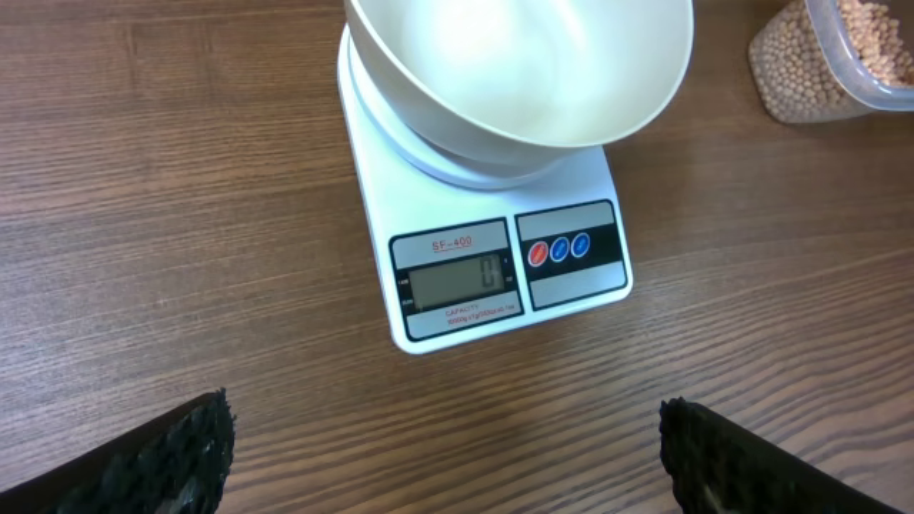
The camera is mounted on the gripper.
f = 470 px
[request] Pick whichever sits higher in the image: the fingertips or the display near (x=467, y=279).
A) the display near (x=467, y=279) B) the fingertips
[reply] A) the display near (x=467, y=279)
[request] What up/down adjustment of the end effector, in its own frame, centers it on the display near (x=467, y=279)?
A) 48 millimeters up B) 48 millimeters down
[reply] B) 48 millimeters down
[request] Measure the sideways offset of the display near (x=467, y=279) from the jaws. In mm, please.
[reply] 5 millimeters to the right
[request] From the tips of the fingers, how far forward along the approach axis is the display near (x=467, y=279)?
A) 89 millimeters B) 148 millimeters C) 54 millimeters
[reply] B) 148 millimeters
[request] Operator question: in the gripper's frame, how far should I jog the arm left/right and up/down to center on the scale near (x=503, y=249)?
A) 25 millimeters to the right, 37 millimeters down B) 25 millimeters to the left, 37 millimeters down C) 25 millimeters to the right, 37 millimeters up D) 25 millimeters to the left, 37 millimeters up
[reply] A) 25 millimeters to the right, 37 millimeters down
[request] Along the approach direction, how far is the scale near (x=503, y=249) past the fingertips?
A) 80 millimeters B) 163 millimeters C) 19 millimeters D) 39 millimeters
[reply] B) 163 millimeters
